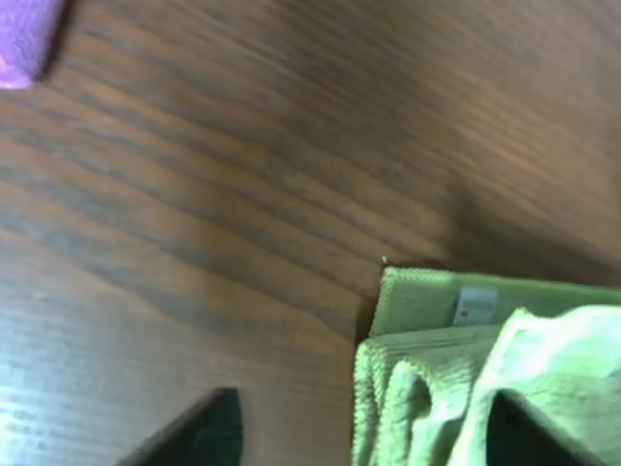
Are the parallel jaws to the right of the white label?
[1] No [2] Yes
[1] No

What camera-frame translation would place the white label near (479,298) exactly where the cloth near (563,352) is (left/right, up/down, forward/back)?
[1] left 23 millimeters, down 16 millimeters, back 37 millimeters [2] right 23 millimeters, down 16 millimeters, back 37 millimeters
[2] right 23 millimeters, down 16 millimeters, back 37 millimeters

